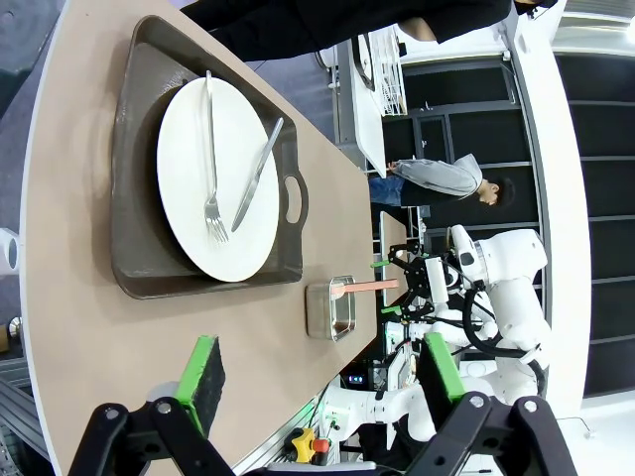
Pixel (x=528, y=124) or pixel (x=362, y=84): which one is nearer the camera?
Answer: Closer: pixel (x=362, y=84)
Depth to pixel (x=455, y=51), please. Give it in metres. No need to be exact.
Answer: Around 3.8 m.
I'm trying to tell which is farther from the camera, pixel (x=300, y=149) or pixel (x=143, y=305).
Answer: I think pixel (x=300, y=149).
Can you tell how far pixel (x=401, y=137) is from the camera? Give it in metres. No need to be exact.
Answer: The depth is 4.4 m.
Depth of pixel (x=330, y=64) from the viewer? Give it in metres. No need to be exact.
Answer: The camera is 3.6 m from pixel (x=330, y=64).
What is the direct line distance between pixel (x=300, y=149) and pixel (x=330, y=64)? Give it in metres. No need to be exact.
Answer: roughly 3.4 m
